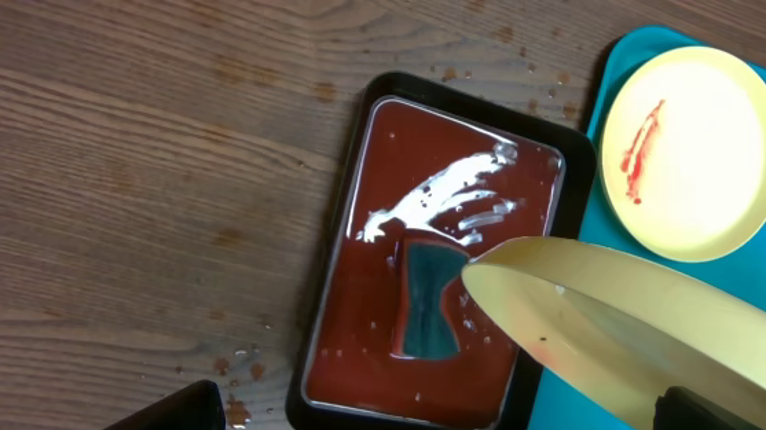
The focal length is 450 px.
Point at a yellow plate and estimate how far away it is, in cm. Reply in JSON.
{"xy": [693, 143], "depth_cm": 40.9}
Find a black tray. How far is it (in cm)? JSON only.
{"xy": [321, 423], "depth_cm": 34.8}
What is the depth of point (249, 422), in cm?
34.8
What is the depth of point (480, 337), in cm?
37.9
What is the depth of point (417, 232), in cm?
36.2
